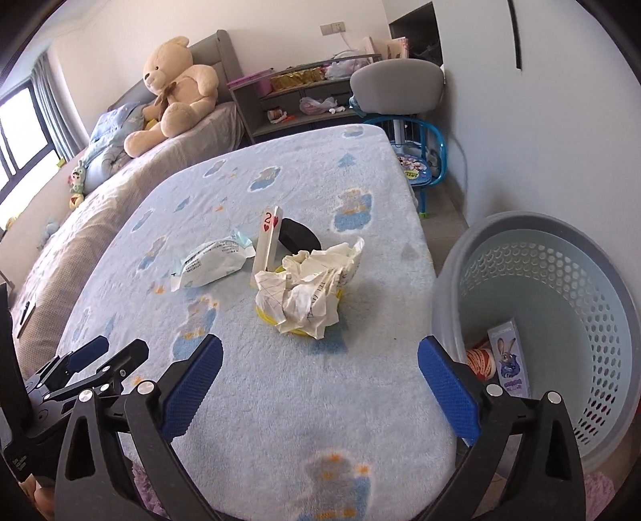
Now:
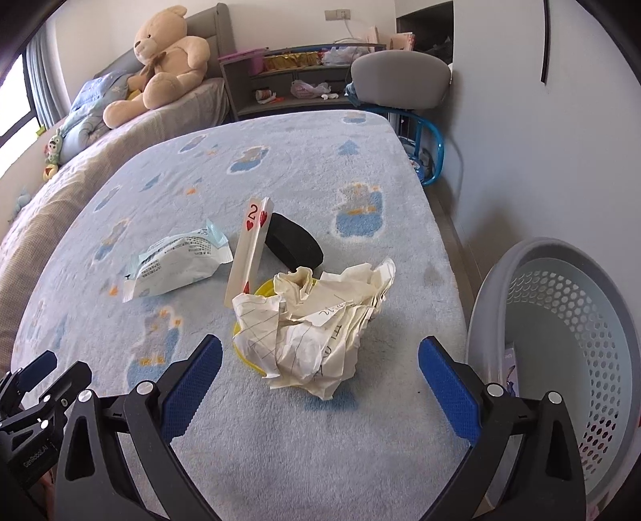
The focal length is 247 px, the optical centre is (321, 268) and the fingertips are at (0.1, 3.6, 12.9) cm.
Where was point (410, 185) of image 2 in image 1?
[396, 185]
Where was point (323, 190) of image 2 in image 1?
[325, 197]
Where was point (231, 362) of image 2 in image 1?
[255, 326]
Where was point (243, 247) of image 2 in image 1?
[262, 244]
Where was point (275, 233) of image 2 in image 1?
[286, 231]
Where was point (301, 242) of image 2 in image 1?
[304, 236]
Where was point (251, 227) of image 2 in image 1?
[267, 229]
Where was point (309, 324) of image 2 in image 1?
[303, 282]
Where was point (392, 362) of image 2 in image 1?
[374, 317]
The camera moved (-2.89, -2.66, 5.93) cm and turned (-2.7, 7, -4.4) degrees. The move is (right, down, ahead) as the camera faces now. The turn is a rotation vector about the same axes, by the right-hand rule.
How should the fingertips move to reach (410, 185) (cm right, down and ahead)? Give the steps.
Same point in image 1: (396, 185)
Lens distortion: small
Without the rotation = (396, 185) rotated by (2.7, -7, 4.4) degrees = (371, 179)
Parallax in x = 371 − 410 = -39 px
Pixels from centre = 371 − 321 = 50 px
Depth = (focal length × move right − pixels from centre × move ahead) ÷ parallax = (247 × (-2.89) − 50 × 5.93) ÷ (-39) = (-713.83 − 296.5) ÷ (-39) = -1010.33 ÷ (-39) = 25.9 cm
Right of the camera ≈ 10.3 cm
Down from the camera ≈ -9.6 cm
Offset = (right, down, depth) − fingertips = (10.3, -9.6, 25.9) − (0.1, 3.6, 12.9) = (10.2, -13.2, 13.0) cm
Between the fingers? no
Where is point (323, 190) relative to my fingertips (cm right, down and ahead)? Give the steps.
Same point in image 1: (325, 197)
Lens distortion: small
Without the rotation = (325, 197) rotated by (2.7, -7, 4.4) degrees = (301, 183)
Parallax in x = 301 − 323 = -22 px
Pixels from centre = 301 − 321 = -20 px
Depth = (focal length × move right − pixels from centre × move ahead) ÷ parallax = (247 × (-2.89) − (-20) × 5.93) ÷ (-22) = (-713.83 − (-118.6)) ÷ (-22) = -595.23 ÷ (-22) = 27.1 cm
Right of the camera ≈ 0.3 cm
Down from the camera ≈ -8.9 cm
Offset = (right, down, depth) − fingertips = (0.3, -8.9, 27.1) − (0.1, 3.6, 12.9) = (0.2, -12.5, 14.2) cm
Between the fingers? no
